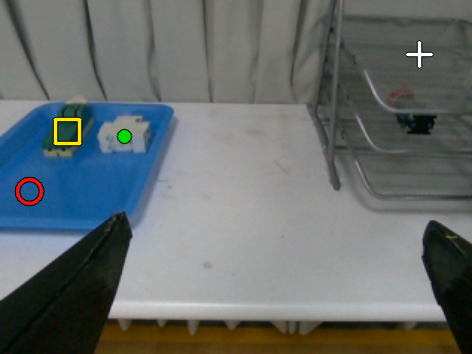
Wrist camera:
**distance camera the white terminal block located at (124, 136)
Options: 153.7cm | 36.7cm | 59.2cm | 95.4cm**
59.2cm

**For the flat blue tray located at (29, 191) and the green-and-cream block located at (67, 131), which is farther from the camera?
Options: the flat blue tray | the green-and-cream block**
the green-and-cream block

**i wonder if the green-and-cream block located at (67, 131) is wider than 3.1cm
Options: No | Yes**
Yes

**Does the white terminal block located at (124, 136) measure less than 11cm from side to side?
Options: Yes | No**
Yes

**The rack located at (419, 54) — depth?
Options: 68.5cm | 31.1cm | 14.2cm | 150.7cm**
68.5cm

